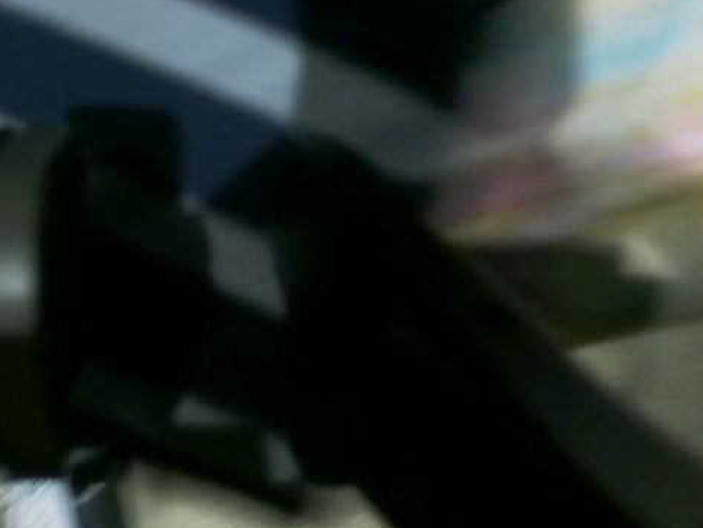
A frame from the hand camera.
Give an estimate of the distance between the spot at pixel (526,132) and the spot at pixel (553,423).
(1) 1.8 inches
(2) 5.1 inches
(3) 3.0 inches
(3) 3.0 inches
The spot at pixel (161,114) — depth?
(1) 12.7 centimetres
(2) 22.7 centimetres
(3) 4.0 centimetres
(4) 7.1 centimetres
(1) 12.7 centimetres
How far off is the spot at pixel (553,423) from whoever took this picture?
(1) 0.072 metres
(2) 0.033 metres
(1) 0.072 metres
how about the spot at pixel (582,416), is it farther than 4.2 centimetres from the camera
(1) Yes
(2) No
(1) Yes
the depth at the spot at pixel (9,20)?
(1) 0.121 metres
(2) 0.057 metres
(1) 0.121 metres
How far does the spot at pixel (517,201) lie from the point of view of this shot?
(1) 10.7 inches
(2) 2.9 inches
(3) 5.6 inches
(3) 5.6 inches
